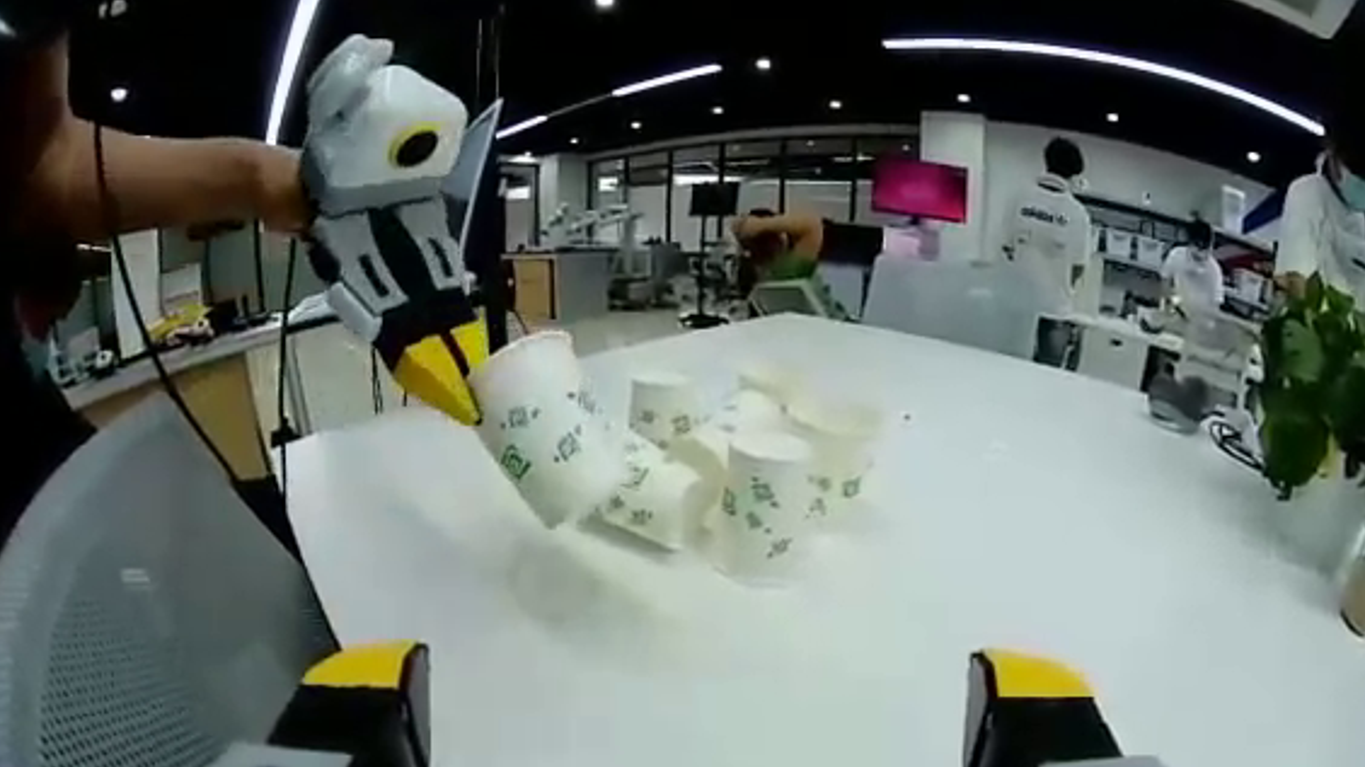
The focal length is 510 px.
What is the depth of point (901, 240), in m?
2.944
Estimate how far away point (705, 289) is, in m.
5.287
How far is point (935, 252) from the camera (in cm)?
291.0
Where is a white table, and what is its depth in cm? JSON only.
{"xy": [887, 635], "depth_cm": 25.7}
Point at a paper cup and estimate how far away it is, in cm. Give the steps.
Location: (540, 424)
Edges: (506, 347), (590, 514)
Apparent size = sqrt((590 - 506)^2 + (514 - 347)^2) = 187 px
Real size ≈ 8.9 cm
Depth = focal length * real size / apparent size = 510 * 8.9 / 187 = 24.3 cm
